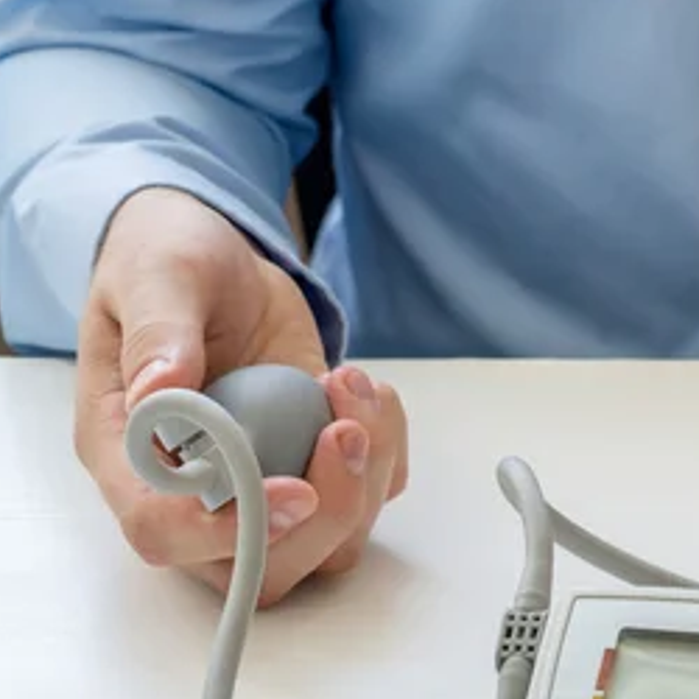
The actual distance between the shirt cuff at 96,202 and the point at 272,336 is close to 8.9 cm.
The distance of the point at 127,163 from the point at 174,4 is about 14.8 cm.
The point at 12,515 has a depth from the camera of 113.0 cm.
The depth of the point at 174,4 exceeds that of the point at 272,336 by 19.1 cm.
